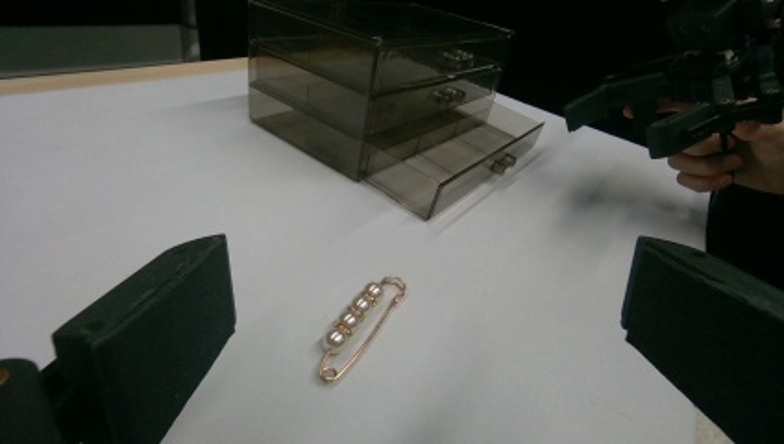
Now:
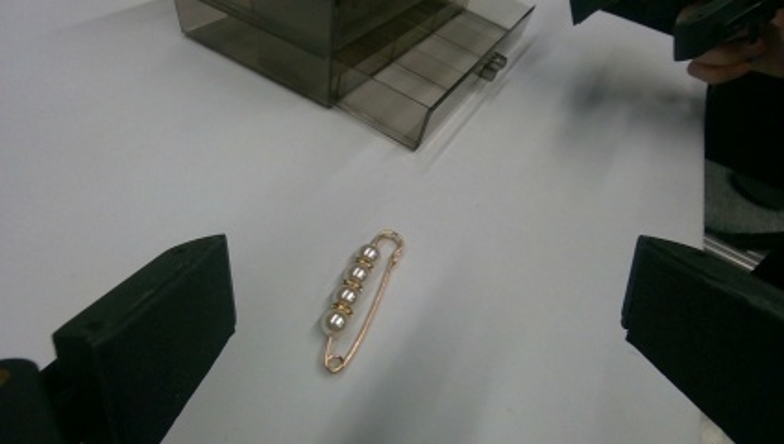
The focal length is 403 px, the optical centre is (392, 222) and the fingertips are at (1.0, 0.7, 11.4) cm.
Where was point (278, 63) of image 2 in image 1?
[321, 145]
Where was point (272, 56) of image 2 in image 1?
[318, 139]
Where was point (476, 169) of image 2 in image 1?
[480, 241]
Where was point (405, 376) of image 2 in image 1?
[393, 395]
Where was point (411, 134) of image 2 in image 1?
[425, 206]
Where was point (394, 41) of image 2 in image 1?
[419, 136]
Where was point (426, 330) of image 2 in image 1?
[418, 362]
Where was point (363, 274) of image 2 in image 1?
[366, 305]
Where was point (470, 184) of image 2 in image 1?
[474, 252]
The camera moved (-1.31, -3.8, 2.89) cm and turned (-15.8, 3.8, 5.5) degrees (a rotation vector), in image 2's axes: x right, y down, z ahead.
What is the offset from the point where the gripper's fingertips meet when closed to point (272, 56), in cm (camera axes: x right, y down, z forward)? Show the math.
Match in image 1: (318, 139)
Lens distortion: small
With the camera's turn undone = (318, 139) rotated by (15.8, -3.8, -5.5) degrees = (266, 21)
Parallax in y = 21 − 56 = -35 px
Pixels from centre = 21 − 222 = -201 px
Depth = (focal length × move down − pixels from centre × move ahead) / parallax = (403 × (-3.8) − (-201) × 2.89) / (-35) = (-1531.4 − (-580.89)) / (-35) = -950.51 / (-35) = 27.2 cm
Right of the camera = (x − centre x) × depth / focal length = (272 − 392) × 27.2 / 403 = -8.1 cm
Down from the camera = (y − centre y) × depth / focal length = (56 − 222) × 27.2 / 403 = -11.2 cm
From the fingertips = (right, down, depth) − fingertips = (-8.1, -11.2, 27.2) − (1.0, 0.7, 11.4) = (-9.1, -11.9, 15.8) cm
Would closing now pinch that exact spot? no
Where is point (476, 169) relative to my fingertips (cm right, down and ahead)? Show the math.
Match in image 1: (480, 241)
Lens distortion: small
With the camera's turn undone = (480, 241) rotated by (15.8, -3.8, -5.5) degrees = (450, 121)
Parallax in y = 121 − 169 = -48 px
Pixels from centre = 121 − 222 = -101 px
Depth = (focal length × move down − pixels from centre × move ahead) / parallax = (403 × (-3.8) − (-101) × 2.89) / (-48) = (-1531.4 − (-291.89)) / (-48) = -1239.51 / (-48) = 25.8 cm
Right of the camera = (x − centre x) × depth / focal length = (476 − 392) × 25.8 / 403 = 5.4 cm
Down from the camera = (y − centre y) × depth / focal length = (169 − 222) × 25.8 / 403 = -3.4 cm
From the fingertips = (right, down, depth) − fingertips = (5.4, -3.4, 25.8) − (1.0, 0.7, 11.4) = (4.4, -4.1, 14.4) cm
Would closing now pinch that exact spot? no
